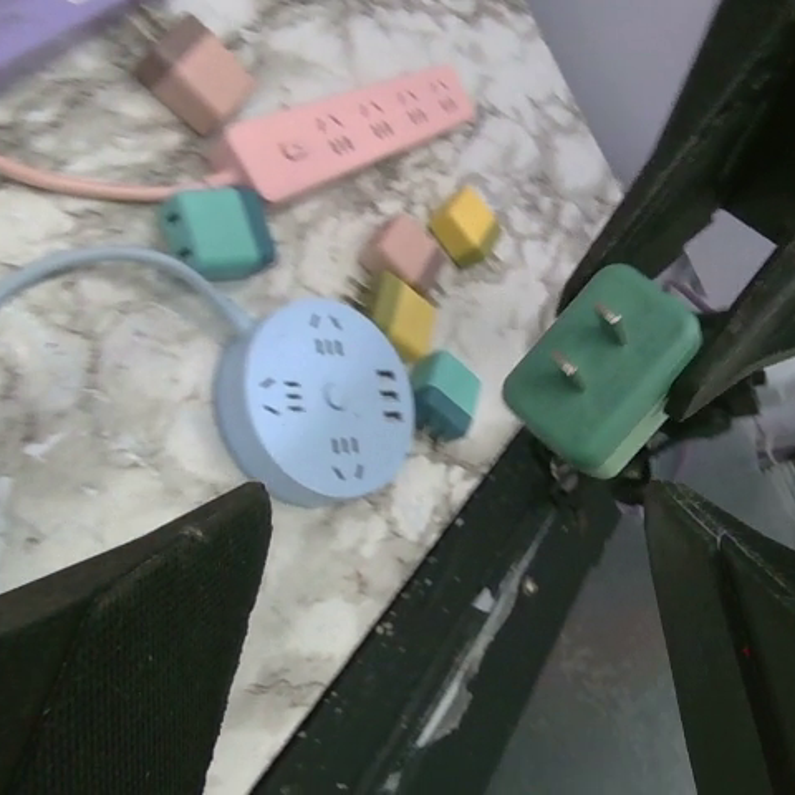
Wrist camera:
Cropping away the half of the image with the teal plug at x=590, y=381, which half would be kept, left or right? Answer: left
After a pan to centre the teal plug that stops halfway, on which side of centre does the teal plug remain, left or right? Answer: right
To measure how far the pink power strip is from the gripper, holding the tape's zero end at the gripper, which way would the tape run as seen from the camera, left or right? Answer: left
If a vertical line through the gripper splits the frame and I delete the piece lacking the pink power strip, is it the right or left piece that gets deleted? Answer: right
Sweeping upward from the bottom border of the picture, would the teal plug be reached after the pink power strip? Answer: no
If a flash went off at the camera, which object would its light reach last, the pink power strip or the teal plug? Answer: the pink power strip
